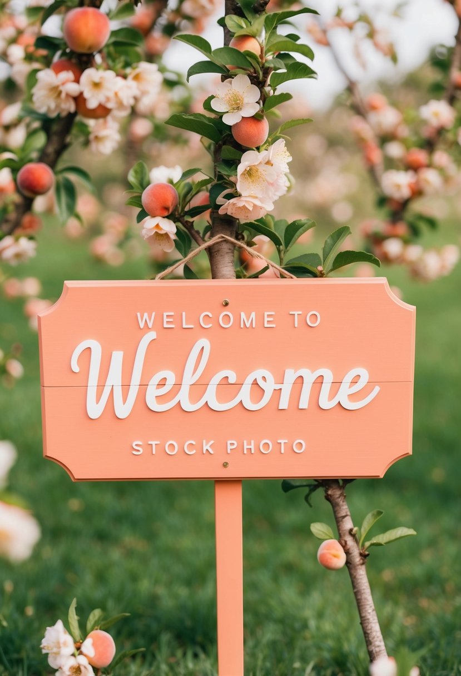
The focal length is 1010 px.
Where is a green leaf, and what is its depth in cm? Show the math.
Location: (195, 124)
Edges: (170, 116), (220, 134)
Apparent span = sqrt((220 - 170)**2 + (134 - 116)**2) = 53 px
Actual span ~ 6.4 cm
Distance = focal length * actual span / apparent span = 1010 * 6.4 / 53 = 122.0 cm
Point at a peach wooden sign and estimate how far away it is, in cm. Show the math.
Location: (228, 378)
Edges: (41, 381), (411, 375)
Apparent span = sqrt((411 - 41)**2 + (381 - 375)**2) = 370 px
Actual span ~ 45.3 cm
Distance = focal length * actual span / apparent span = 1010 * 45.3 / 370 = 123.7 cm
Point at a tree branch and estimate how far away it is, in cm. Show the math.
Location: (355, 568)
Edges: (332, 479), (378, 656)
Apparent span = sqrt((378 - 332)**2 + (656 - 479)**2) = 183 px
Actual span ~ 23.0 cm
Distance = focal length * actual span / apparent span = 1010 * 23.0 / 183 = 126.9 cm
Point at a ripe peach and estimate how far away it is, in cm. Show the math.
Location: (85, 30)
Edges: (71, 9), (100, 49)
Apparent span = sqrt((100 - 71)**2 + (49 - 9)**2) = 49 px
Actual span ~ 6.8 cm
Distance = focal length * actual span / apparent span = 1010 * 6.8 / 49 = 140.2 cm
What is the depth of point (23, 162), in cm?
153.2
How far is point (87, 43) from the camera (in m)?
1.421
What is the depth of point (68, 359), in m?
1.236
